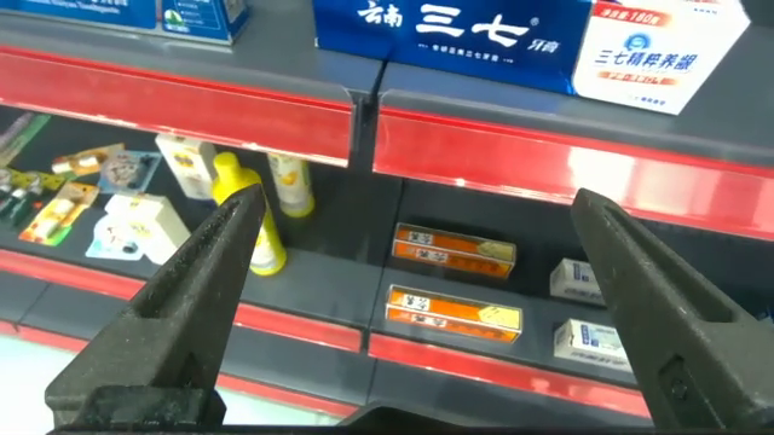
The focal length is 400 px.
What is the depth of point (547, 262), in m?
0.642
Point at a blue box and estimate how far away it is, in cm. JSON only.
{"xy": [509, 41], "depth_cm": 22.4}
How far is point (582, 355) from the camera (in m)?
0.545
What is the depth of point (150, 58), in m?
0.242
